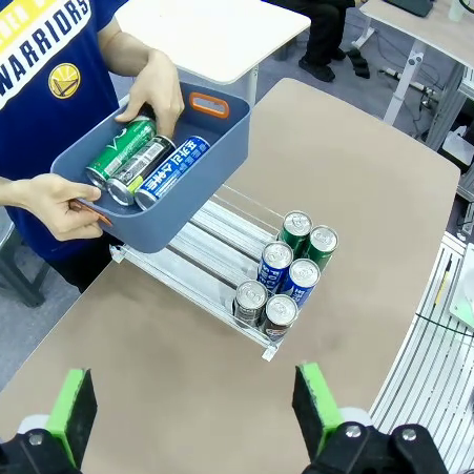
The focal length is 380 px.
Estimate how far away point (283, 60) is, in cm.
248.0
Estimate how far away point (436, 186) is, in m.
0.841
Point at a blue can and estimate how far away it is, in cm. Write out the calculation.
Pixel: (302, 279)
Edges: (290, 296), (312, 261)
Size in the image = sqrt((312 - 290)^2 + (296 - 261)^2) = 41 px
Real size ≈ 7.0 cm
Depth = focal length * real size / size in the image = 380 * 7.0 / 41 = 64.9 cm
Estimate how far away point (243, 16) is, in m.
1.250
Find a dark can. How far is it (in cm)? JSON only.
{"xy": [124, 183], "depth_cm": 52.2}
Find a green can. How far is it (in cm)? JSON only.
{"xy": [323, 244], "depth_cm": 61.9}
